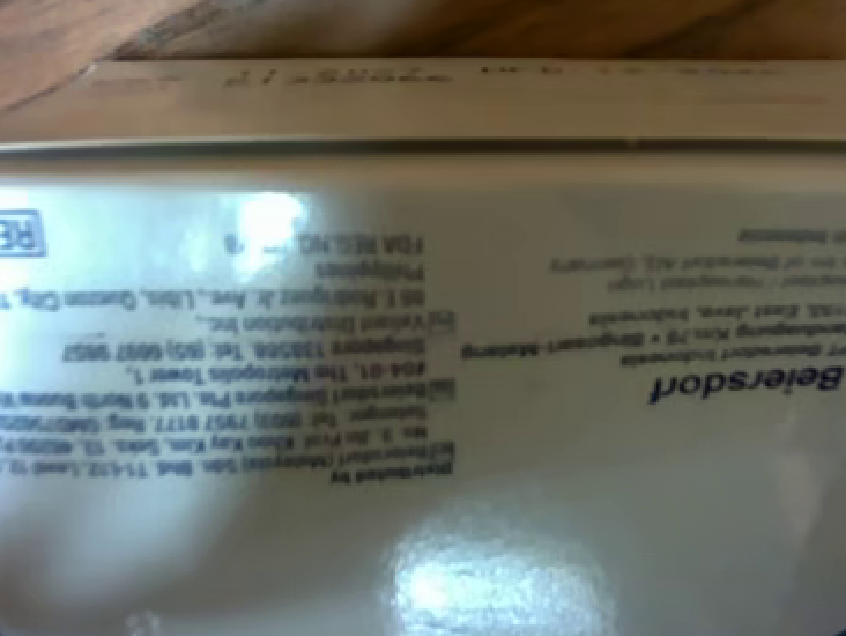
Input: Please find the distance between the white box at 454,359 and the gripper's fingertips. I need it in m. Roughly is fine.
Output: 0.05 meters, roughly.
